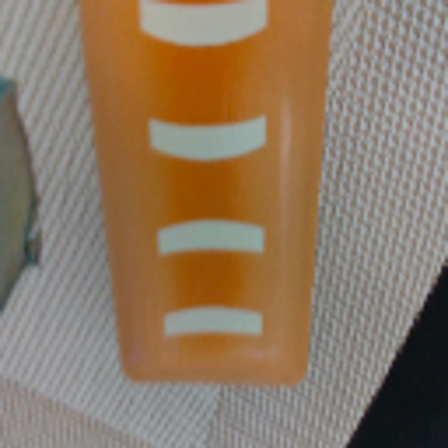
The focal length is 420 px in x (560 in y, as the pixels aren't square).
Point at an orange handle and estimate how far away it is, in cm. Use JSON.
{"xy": [208, 117], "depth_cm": 7.3}
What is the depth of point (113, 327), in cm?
12.2
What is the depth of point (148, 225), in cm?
8.1
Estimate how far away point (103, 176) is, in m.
0.083
